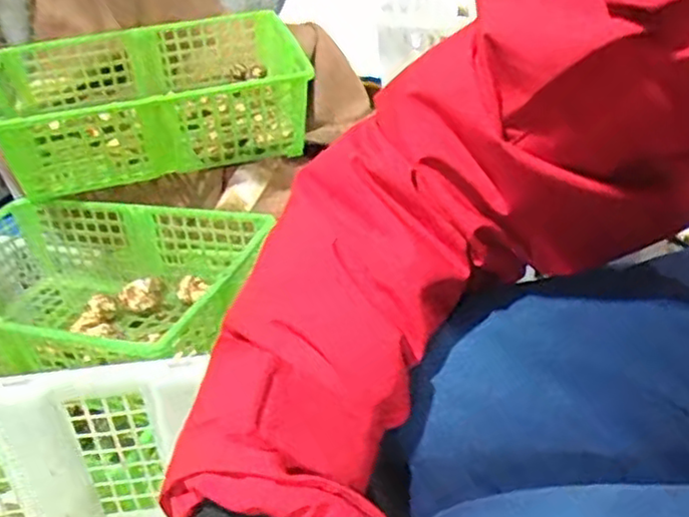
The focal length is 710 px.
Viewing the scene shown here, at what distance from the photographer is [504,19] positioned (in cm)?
29.6

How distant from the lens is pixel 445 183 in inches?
12.55

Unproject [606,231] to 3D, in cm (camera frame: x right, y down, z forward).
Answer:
(12.3, -1.2, 33.5)

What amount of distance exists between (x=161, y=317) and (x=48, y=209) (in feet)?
0.595

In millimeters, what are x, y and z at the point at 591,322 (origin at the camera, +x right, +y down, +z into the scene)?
(119, 31, 343)

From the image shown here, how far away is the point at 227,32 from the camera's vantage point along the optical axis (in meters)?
0.865

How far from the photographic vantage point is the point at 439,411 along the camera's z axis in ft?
1.092

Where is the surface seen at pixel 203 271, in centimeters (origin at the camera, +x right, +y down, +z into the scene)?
(-14.7, 1.3, 72.8)

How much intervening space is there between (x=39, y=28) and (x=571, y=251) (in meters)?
0.830

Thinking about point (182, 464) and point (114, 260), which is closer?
point (182, 464)

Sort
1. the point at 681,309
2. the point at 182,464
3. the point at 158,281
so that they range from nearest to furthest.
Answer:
the point at 182,464 < the point at 681,309 < the point at 158,281

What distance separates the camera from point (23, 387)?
49.3 cm

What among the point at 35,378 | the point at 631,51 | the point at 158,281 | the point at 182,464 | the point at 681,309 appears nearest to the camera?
the point at 631,51

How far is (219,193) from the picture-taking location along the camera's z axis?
0.807m

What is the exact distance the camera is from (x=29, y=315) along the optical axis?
0.761 meters

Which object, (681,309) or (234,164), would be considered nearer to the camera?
(681,309)

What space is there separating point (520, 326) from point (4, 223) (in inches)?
25.05

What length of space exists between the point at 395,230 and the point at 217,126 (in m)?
0.479

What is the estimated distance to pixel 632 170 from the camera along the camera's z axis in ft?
0.984

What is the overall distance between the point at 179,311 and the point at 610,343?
0.491 metres

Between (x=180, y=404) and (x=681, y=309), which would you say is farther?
(x=180, y=404)

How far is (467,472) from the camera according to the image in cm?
32.9

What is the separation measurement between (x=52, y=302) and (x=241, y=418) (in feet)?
1.903
